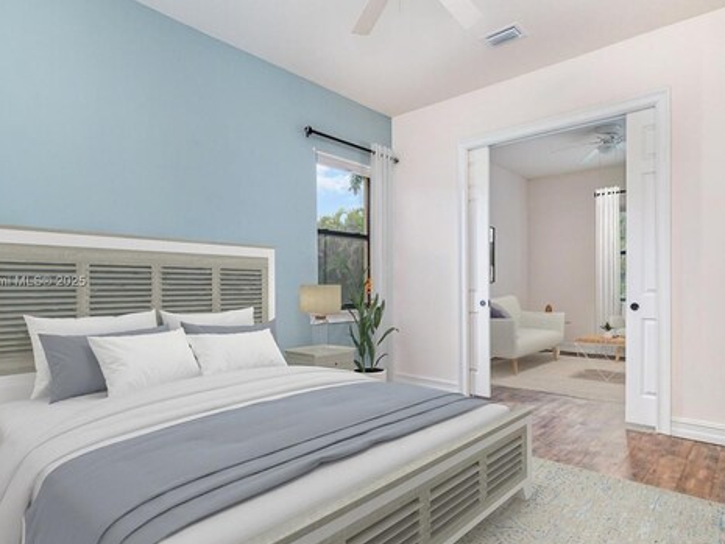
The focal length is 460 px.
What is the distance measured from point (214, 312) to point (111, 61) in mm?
1798

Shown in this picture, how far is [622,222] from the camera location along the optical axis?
704 centimetres

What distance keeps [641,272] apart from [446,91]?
2.45 m

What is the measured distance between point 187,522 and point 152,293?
7.61 feet

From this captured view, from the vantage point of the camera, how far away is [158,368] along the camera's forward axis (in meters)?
2.51

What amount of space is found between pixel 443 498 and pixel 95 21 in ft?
11.2

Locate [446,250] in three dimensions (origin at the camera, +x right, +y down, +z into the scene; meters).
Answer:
(0.88, -0.22, 4.77)

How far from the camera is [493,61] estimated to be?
391cm

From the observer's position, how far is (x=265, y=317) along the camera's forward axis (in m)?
3.97

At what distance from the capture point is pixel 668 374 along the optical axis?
3.27 m

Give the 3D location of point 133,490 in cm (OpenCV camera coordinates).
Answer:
(-65, 62, 134)

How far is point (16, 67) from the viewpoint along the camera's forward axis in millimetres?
2772

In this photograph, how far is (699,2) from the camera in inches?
120

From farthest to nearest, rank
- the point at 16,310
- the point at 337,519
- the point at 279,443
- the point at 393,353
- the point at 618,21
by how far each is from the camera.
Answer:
the point at 393,353
the point at 618,21
the point at 16,310
the point at 279,443
the point at 337,519

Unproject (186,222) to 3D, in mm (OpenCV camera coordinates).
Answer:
(-1282, -362, 3480)

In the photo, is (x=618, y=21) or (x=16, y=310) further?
(x=618, y=21)

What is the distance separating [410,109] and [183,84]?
243 cm

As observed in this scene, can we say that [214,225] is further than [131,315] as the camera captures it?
Yes

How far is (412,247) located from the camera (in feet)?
16.6

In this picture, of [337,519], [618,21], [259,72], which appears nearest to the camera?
[337,519]

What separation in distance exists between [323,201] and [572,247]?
489 cm

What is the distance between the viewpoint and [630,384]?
3467 mm
